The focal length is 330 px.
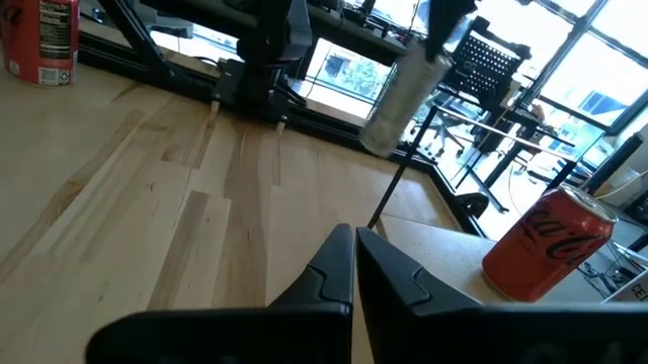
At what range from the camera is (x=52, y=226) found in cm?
25.8

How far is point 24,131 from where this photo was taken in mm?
323

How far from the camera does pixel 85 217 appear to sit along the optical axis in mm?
276

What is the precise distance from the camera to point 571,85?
3837 millimetres

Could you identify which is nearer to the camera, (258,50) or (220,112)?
(258,50)

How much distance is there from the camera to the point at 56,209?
271 millimetres

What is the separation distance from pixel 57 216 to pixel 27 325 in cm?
9.6

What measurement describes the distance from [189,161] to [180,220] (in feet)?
0.337

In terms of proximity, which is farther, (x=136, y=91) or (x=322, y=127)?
(x=322, y=127)

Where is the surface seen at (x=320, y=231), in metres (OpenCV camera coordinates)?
(-0.012, 0.056, 0.387)

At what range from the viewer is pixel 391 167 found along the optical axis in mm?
614

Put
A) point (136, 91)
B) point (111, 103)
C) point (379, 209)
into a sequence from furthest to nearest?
point (136, 91), point (111, 103), point (379, 209)

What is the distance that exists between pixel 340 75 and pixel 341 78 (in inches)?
1.34

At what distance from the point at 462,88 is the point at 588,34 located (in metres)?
2.521

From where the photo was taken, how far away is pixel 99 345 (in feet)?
0.111

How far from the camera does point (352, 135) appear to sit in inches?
24.14

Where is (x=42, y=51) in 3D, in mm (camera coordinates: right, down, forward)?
(-319, -147, 358)

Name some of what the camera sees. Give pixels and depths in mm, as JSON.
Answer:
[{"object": "red cola can", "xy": [543, 248], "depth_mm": 308}]
